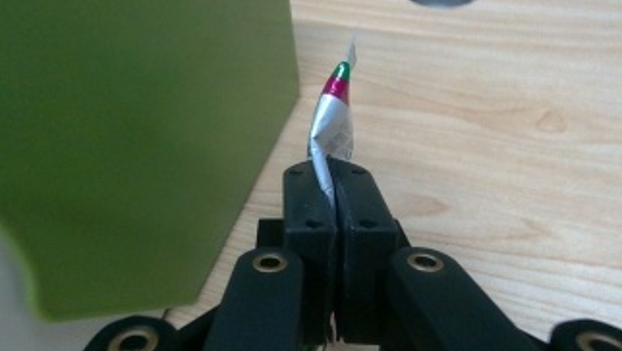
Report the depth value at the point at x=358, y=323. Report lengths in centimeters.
8.2 centimeters
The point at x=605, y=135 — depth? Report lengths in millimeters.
188 millimeters
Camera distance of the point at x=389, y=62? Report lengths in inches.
9.0 inches
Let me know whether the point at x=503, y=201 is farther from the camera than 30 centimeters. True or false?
false
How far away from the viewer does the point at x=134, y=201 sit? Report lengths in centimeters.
10.6 centimeters
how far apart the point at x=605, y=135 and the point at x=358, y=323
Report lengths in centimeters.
16.4 centimeters
